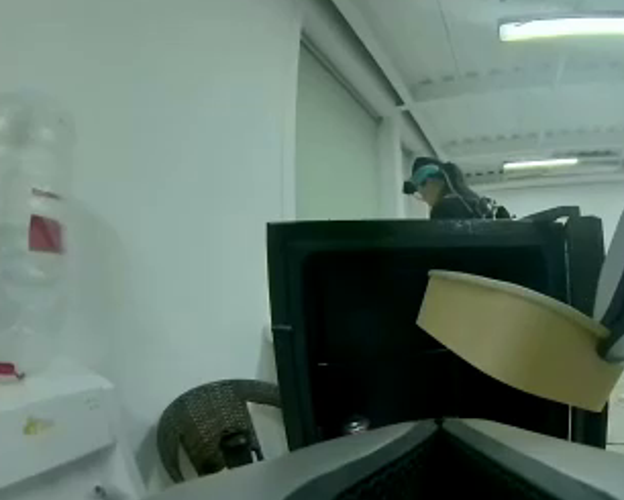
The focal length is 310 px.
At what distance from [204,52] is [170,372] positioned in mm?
1121

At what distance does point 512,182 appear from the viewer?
157.47 inches

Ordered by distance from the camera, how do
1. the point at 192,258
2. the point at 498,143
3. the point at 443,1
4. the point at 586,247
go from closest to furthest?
the point at 586,247
the point at 192,258
the point at 443,1
the point at 498,143

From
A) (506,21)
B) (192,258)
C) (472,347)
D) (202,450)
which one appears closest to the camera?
(472,347)

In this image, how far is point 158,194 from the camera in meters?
0.997

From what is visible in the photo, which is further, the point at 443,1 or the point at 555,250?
the point at 443,1

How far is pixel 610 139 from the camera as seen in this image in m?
2.766

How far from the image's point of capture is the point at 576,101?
2.450m

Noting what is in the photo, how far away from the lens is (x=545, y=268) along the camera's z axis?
0.314m

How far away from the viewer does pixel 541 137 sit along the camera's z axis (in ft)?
11.061

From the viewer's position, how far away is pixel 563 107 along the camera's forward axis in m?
2.643

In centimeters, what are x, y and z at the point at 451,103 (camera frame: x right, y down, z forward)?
(145.1, -170.9, 305.1)

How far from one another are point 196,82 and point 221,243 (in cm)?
59.4

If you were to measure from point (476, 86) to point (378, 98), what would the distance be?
1016 millimetres

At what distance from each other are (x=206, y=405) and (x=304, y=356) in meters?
0.838

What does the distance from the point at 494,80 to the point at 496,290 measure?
336.3cm

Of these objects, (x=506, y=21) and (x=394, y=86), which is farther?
(x=394, y=86)

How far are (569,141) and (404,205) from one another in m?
2.727

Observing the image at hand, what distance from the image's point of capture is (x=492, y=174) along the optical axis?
4190 mm

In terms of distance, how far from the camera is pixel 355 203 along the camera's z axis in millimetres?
2637

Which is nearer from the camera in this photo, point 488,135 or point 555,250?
point 555,250

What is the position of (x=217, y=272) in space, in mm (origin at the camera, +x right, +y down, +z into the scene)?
(-345, 78, 1172)

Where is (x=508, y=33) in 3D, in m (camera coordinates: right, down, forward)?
(1.183, -1.537, 1.564)
